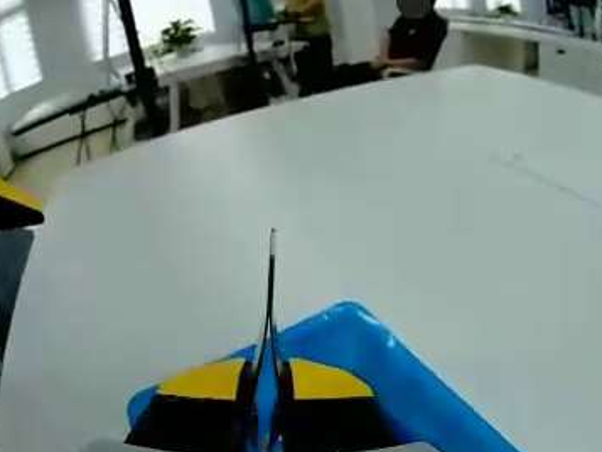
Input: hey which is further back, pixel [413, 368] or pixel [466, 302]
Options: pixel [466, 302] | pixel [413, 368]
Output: pixel [466, 302]
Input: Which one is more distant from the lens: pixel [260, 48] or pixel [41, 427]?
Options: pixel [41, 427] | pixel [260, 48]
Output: pixel [260, 48]
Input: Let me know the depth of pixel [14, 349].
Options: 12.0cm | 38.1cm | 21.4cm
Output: 21.4cm
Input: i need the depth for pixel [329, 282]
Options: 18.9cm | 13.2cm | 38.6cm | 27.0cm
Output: 27.0cm
